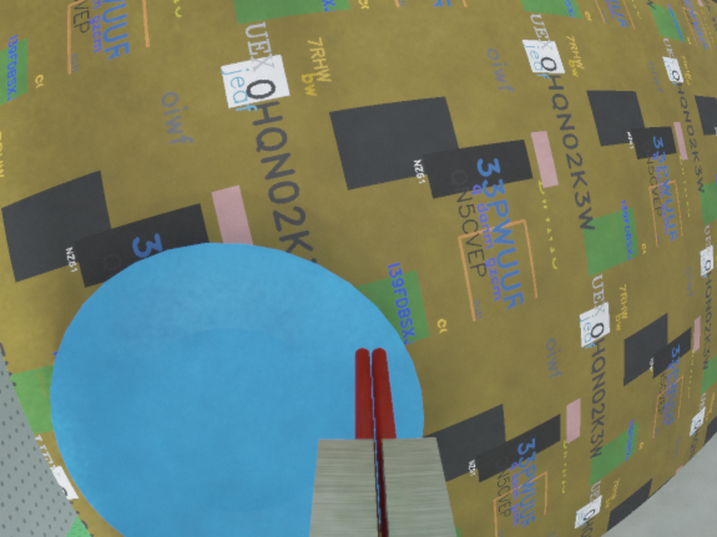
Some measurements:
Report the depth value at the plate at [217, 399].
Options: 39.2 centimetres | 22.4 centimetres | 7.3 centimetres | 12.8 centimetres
22.4 centimetres
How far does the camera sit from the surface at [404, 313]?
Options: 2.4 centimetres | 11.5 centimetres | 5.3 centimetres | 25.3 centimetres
25.3 centimetres
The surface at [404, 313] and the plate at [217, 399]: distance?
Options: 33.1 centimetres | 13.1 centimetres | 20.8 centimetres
13.1 centimetres
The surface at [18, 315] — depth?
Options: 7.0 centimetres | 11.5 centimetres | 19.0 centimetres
19.0 centimetres
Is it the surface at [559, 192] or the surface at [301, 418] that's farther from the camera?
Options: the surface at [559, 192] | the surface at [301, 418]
the surface at [559, 192]
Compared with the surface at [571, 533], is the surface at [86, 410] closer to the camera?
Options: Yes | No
Yes
